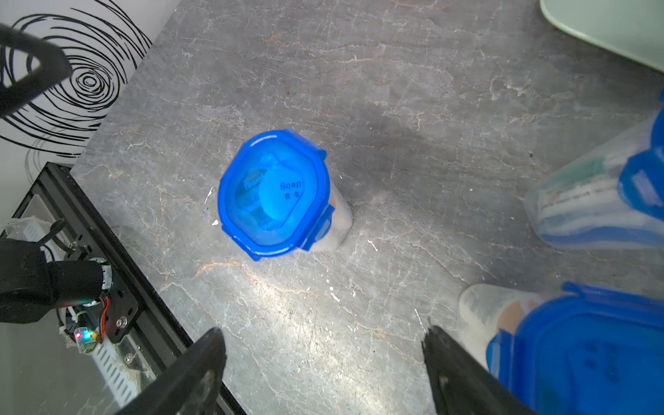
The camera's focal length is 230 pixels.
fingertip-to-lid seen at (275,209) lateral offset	0.04 metres left.
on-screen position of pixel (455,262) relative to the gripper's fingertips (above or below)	Above.
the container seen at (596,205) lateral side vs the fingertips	Right.
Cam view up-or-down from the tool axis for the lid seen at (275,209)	Up.
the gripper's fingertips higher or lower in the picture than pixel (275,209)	Lower.
